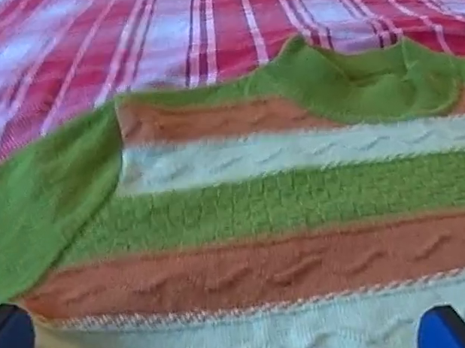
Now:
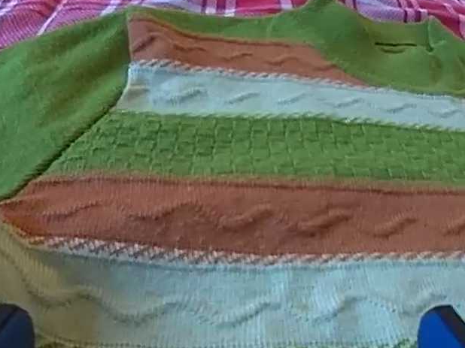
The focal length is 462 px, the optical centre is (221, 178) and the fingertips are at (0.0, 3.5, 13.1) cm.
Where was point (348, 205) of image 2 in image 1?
[319, 251]
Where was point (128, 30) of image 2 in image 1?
[118, 118]
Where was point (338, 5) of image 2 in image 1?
[310, 50]
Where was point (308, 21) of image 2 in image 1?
[282, 73]
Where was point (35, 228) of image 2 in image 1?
[55, 313]
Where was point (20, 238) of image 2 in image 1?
[43, 323]
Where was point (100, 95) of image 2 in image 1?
[100, 185]
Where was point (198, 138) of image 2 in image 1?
[186, 211]
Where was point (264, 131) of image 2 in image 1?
[245, 193]
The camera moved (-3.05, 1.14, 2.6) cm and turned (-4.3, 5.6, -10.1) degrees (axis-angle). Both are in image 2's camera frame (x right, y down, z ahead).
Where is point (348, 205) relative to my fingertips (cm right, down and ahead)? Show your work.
In image 1: (319, 251)
Lens distortion: small
Corrected for the turn = (319, 251) rotated by (4.3, -5.6, 10.1) degrees = (261, 227)
Disparity in x = 261 - 348 = -87 px
Pixels from centre = 261 - 221 = 40 px
Depth = (focal length * move right - pixels from centre * move ahead) / disparity = (462 * (-3.05) - 40 * 2.6) / (-87) = (-1409.1 - 104) / (-87) = -1513.1 / (-87) = 17.4 cm
Right of the camera = (x - centre x) * depth / focal length = (348 - 221) * 17.4 / 462 = 4.8 cm
Down from the camera = (y - centre y) * depth / focal length = (205 - 178) * 17.4 / 462 = 1.0 cm
From the fingertips = (right, down, depth) - fingertips = (4.8, 1.0, 17.4) - (0.0, 3.5, 13.1) = (4.8, -2.5, 4.3) cm
Between the fingers? no
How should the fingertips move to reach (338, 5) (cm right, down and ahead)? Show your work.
In image 1: (310, 50)
Lens distortion: too large to triangulate
Depth by eye ~ 29.3 cm
Right of the camera ~ 8.0 cm
Down from the camera ~ -11.8 cm
From the fingertips = (right, down, depth) - fingertips = (8.0, -11.8, 29.3) - (0.0, 3.5, 13.1) = (8.0, -15.3, 16.2) cm
Between the fingers? no
